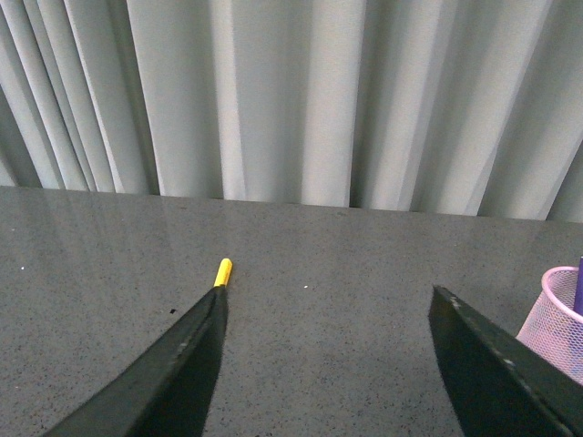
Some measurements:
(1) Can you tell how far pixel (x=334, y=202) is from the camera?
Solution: approximately 67.4 cm
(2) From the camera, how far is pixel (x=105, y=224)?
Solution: approximately 59.5 cm
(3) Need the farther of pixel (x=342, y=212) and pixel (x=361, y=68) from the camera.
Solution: pixel (x=342, y=212)
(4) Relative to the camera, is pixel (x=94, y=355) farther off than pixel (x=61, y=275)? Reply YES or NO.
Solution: NO
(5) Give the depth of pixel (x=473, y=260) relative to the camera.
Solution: approximately 54.8 cm
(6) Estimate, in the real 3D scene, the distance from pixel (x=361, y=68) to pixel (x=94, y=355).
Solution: approximately 51.7 cm
